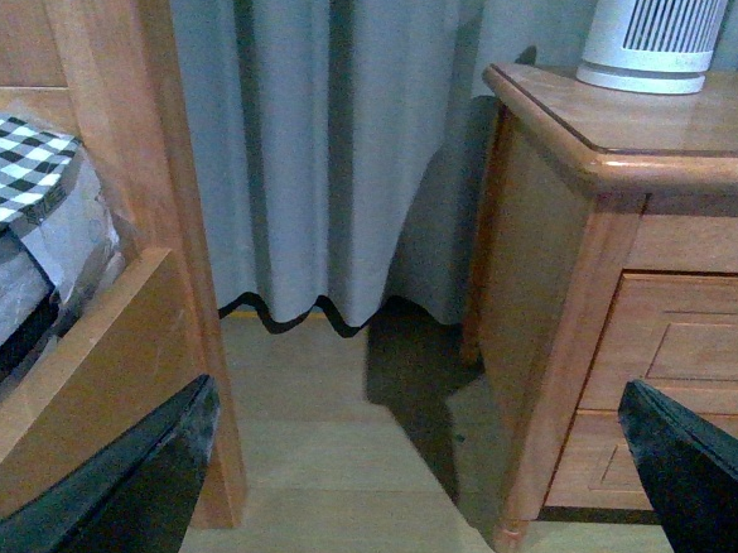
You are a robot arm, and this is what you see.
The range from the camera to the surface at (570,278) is 39.0 cm.
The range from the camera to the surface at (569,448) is 48.6 cm.
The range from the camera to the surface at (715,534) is 7.6 cm.
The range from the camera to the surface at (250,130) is 80.2 cm.
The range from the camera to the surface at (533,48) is 69.8 cm.
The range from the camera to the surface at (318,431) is 75.1 cm.
